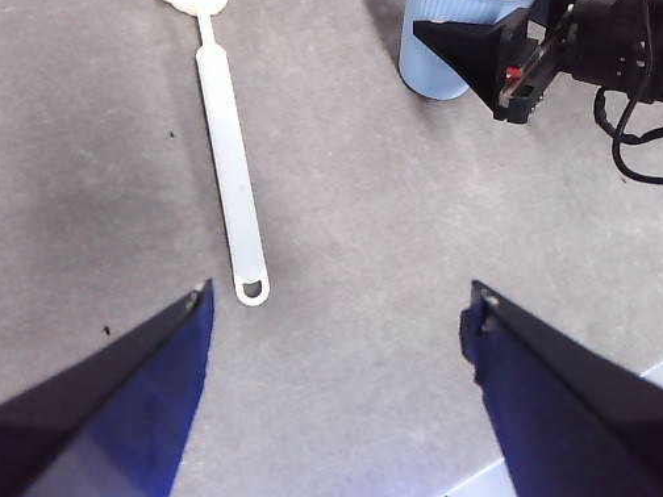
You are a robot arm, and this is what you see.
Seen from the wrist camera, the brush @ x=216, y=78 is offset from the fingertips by 8.0cm to the left.
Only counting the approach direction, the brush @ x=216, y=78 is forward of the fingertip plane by 26.6cm.
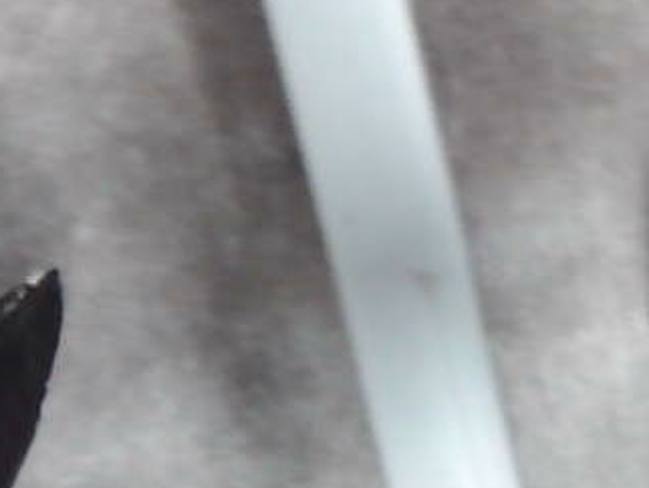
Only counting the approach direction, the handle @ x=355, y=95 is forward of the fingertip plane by 0.6cm.
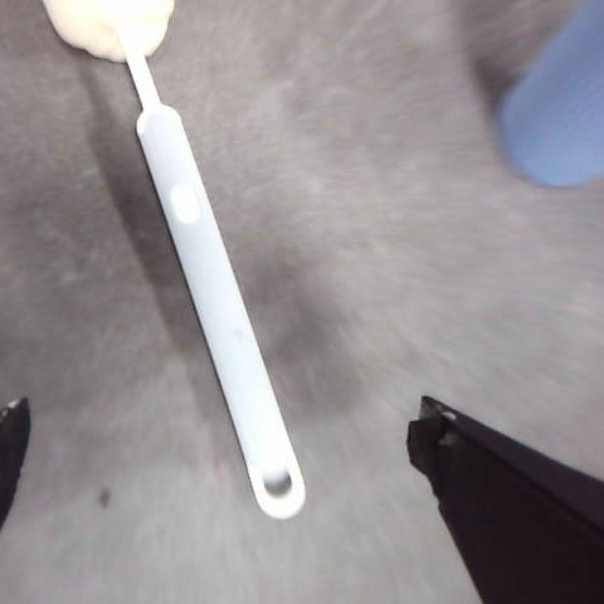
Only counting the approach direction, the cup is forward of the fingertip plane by 13.6cm.
